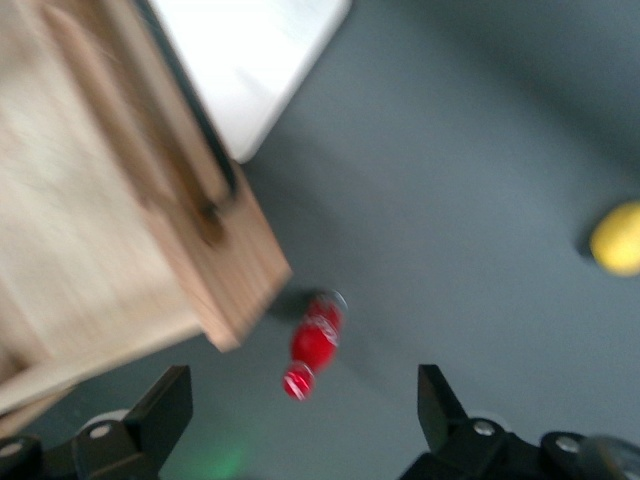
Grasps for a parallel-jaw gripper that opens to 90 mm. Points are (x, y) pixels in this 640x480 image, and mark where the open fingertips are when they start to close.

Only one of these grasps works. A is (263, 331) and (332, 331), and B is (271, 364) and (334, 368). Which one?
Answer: B

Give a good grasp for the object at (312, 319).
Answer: [[277, 359], [329, 369]]

